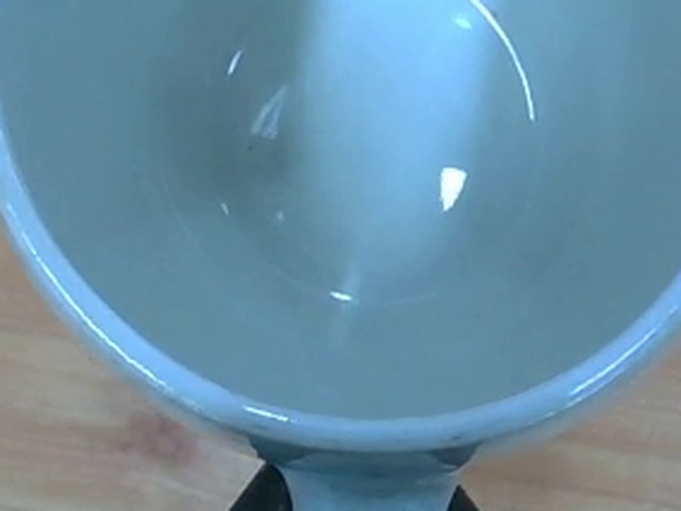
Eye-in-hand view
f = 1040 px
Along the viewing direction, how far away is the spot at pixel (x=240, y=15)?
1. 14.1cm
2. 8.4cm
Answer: 1. 14.1cm
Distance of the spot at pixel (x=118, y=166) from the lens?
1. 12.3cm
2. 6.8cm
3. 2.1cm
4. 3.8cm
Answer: 1. 12.3cm
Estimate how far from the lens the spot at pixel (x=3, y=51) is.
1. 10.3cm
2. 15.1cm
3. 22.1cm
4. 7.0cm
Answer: 1. 10.3cm
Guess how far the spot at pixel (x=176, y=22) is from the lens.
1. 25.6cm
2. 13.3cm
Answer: 2. 13.3cm
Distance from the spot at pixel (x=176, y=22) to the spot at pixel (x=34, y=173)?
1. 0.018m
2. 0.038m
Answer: 2. 0.038m
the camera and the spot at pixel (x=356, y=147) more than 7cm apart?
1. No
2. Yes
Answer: 2. Yes
